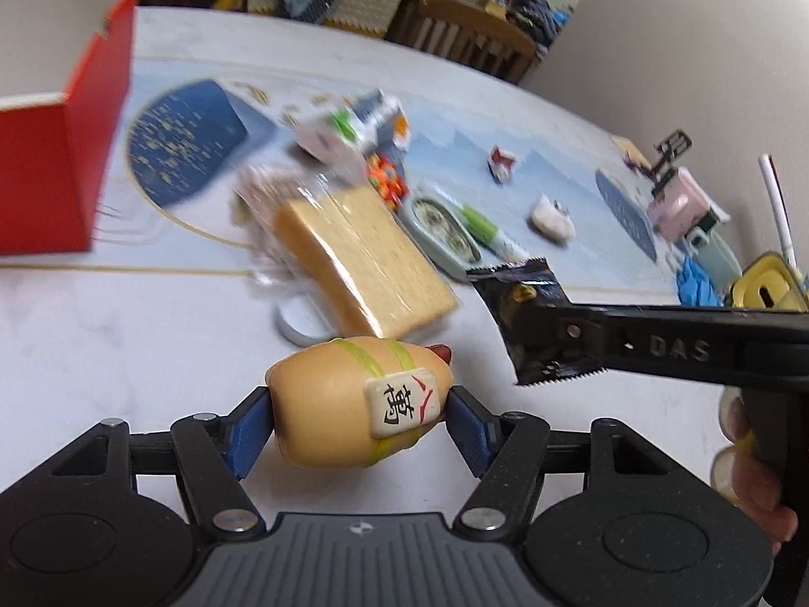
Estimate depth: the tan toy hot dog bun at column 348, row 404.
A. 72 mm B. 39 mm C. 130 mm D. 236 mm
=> C
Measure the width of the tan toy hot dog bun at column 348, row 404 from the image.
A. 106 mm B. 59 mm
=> B
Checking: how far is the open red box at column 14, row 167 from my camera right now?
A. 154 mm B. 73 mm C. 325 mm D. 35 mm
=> A
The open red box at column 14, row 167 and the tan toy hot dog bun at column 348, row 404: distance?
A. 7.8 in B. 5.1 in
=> A
